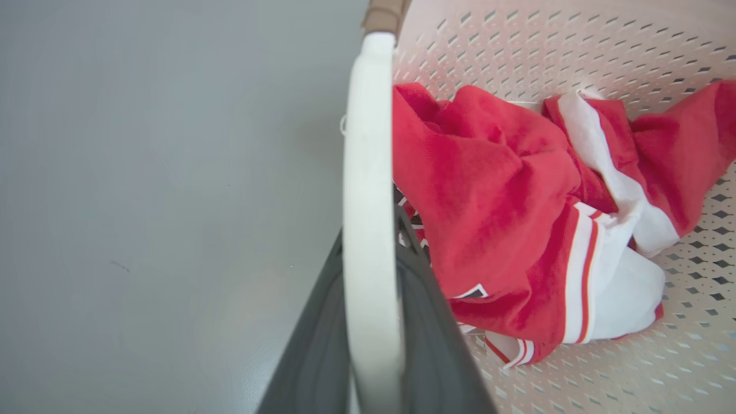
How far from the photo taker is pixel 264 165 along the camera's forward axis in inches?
9.27

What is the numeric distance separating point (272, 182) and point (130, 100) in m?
0.14

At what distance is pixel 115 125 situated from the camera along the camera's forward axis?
225mm

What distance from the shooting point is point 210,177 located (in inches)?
9.07

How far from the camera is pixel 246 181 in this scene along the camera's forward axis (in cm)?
23.4

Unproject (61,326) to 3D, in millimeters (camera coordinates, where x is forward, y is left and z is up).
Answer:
(205, 243, -103)

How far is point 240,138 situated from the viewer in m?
0.23

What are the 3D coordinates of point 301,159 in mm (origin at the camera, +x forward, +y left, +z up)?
(237, 56, 32)

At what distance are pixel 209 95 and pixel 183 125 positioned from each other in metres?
0.03

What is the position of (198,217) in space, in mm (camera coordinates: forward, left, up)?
(226, 137, -17)

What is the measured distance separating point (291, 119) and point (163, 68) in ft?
0.38

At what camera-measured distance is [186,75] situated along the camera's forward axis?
232mm

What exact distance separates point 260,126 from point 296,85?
1.86 inches

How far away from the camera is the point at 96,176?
0.723 feet

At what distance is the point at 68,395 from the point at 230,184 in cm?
21.4

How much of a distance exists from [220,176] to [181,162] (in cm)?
3.3

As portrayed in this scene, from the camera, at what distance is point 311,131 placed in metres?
0.24

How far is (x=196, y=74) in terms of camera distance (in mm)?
233
